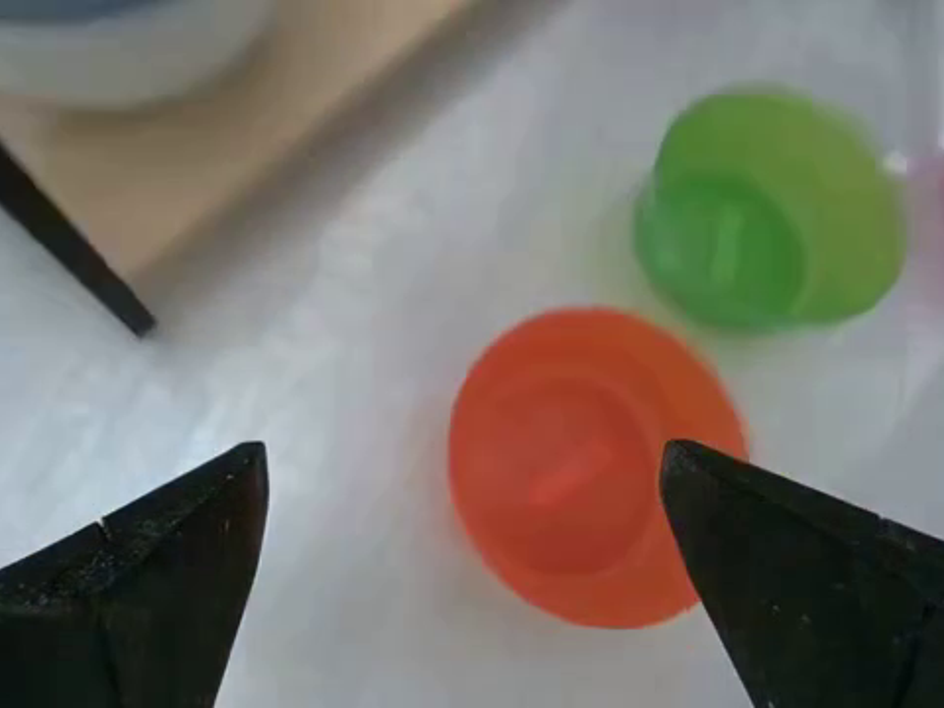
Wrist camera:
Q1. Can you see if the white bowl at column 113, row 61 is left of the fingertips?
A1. Yes

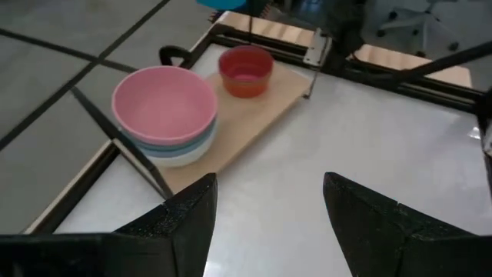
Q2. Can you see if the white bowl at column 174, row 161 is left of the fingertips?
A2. Yes

